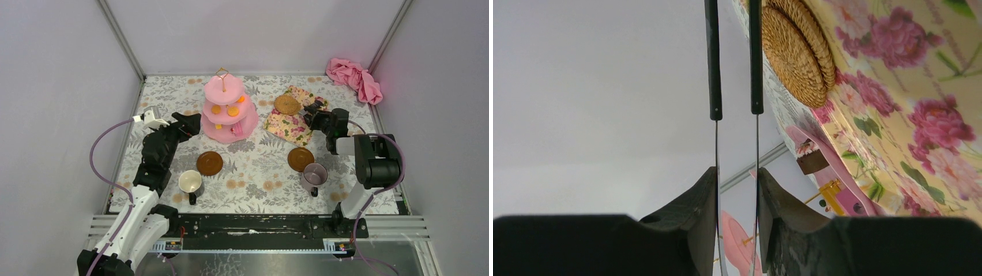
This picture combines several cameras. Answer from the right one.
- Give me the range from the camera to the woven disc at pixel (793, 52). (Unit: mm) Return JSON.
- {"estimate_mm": 209}
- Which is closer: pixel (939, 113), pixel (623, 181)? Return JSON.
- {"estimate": "pixel (939, 113)"}
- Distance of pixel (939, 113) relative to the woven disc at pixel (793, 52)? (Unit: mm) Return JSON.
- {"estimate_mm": 120}
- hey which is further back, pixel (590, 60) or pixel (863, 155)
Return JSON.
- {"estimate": "pixel (590, 60)"}
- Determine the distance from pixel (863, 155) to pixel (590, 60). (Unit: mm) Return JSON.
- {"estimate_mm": 402}
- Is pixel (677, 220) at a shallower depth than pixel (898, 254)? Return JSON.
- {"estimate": false}
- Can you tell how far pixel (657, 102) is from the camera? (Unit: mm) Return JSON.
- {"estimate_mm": 511}
